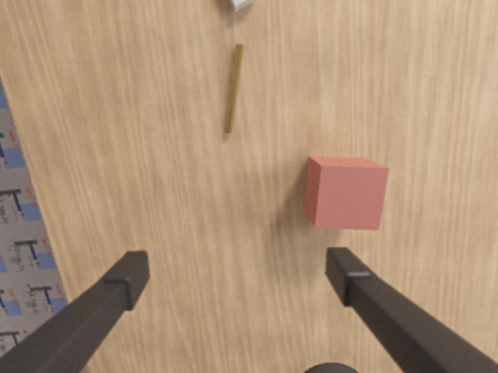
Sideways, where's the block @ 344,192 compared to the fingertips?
Right: 3.6in

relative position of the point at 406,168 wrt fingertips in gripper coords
Right: 6.8in / up: 0.1in / forward: 7.5in

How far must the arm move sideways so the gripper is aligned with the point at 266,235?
Right: 1.3in

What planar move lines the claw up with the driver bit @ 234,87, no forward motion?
Left: 0.0in / up: 3.1in

